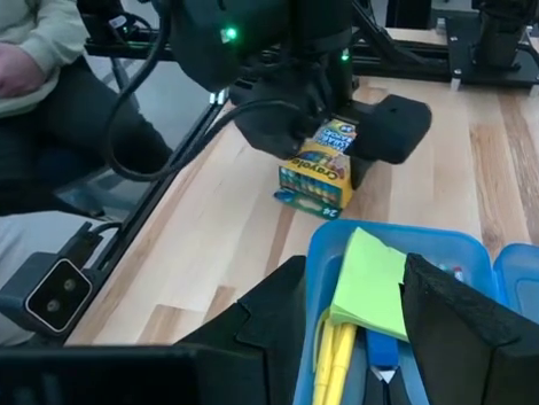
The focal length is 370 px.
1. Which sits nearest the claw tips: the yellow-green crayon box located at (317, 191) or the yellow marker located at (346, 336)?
The yellow marker
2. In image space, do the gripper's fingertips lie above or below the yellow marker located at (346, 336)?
Above
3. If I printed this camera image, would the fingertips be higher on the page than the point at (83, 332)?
Yes
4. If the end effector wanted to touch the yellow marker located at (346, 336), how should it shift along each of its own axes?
0.9 cm to the right; 12.4 cm down; 12.2 cm forward
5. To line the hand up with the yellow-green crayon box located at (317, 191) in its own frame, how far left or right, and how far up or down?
1.3 cm to the left; 5.3 cm down
